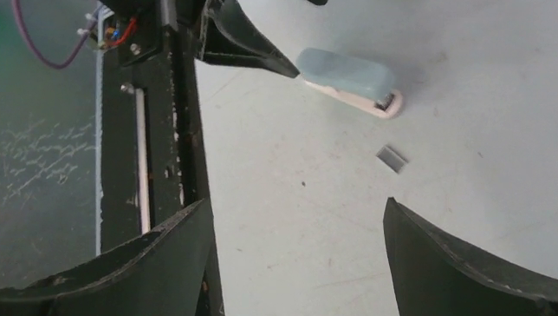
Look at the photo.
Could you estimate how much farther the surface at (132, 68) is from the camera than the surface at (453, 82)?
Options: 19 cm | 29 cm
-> 19 cm
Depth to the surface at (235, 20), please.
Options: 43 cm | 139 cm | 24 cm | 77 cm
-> 24 cm
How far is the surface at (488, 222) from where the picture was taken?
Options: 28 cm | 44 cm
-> 28 cm
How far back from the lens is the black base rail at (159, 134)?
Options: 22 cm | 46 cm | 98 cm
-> 46 cm
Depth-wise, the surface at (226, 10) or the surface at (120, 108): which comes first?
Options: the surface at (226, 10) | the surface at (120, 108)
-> the surface at (226, 10)
